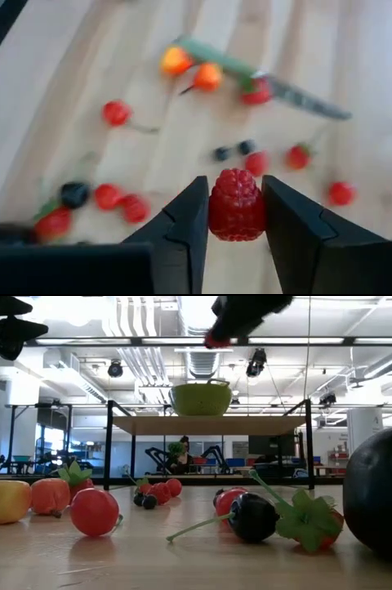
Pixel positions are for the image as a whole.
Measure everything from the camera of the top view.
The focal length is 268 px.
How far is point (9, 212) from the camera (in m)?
0.233
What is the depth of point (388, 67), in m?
0.348
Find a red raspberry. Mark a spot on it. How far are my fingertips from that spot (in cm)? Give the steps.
Where the fingertips would meet: pixel (240, 191), depth: about 10.9 cm
Red raspberry: pixel (236, 203), depth: about 9.6 cm
Ahead = object depth - fingertip depth = 9.6 - 10.9 = -1.3 cm
Right of the fingertips: about -0.3 cm
Down from the fingertips: about 0.2 cm
Straight-line distance = sqrt(ahead^2 + right^2 + down^2) = sqrt((-1.3)^2 + (-0.3)^2 + 0.2^2) = 1.3 cm
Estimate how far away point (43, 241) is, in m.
0.225
